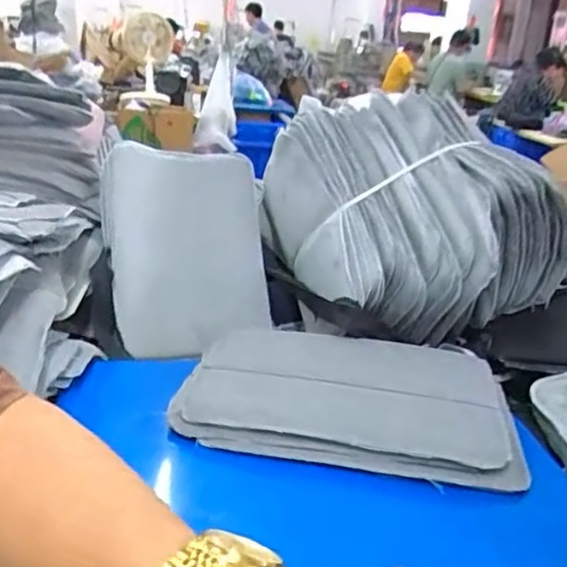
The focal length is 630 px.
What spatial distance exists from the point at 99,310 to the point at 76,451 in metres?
0.68

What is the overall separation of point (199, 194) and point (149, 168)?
0.333 feet

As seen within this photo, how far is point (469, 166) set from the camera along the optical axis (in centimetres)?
90.9

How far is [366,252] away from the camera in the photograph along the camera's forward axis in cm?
88.6

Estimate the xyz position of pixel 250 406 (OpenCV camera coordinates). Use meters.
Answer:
(-0.037, 0.135, 0.684)

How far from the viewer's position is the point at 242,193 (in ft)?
3.45

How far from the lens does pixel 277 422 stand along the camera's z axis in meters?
0.66

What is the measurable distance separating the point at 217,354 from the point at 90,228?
0.36 meters

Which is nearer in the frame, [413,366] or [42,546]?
[42,546]

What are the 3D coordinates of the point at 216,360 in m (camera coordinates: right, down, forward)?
(-0.083, 0.096, 0.777)

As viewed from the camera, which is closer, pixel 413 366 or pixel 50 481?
pixel 50 481

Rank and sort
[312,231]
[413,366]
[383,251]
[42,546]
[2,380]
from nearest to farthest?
[42,546] < [2,380] < [413,366] < [383,251] < [312,231]

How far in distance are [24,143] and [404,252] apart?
0.64 metres

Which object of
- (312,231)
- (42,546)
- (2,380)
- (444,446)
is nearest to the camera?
(42,546)

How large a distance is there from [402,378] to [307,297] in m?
0.23

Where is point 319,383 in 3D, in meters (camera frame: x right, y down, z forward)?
(0.043, 0.118, 0.738)

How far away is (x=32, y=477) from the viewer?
0.932 ft

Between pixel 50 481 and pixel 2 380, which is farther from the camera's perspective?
pixel 2 380

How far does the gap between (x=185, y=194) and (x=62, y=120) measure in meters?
0.24

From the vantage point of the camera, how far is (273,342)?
850 mm

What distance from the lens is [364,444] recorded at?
64.5 cm

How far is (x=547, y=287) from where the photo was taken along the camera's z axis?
974mm

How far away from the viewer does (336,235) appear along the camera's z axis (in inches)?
36.30
